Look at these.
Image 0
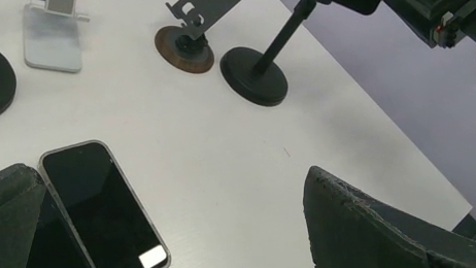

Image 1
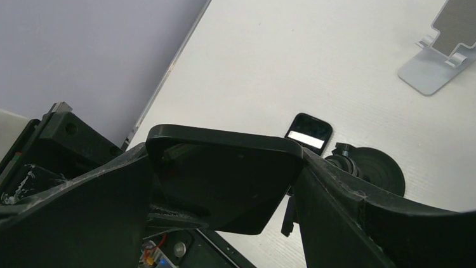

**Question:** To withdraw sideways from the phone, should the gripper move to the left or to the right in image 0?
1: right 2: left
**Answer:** 1: right

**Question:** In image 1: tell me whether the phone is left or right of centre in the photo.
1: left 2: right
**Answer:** 2: right

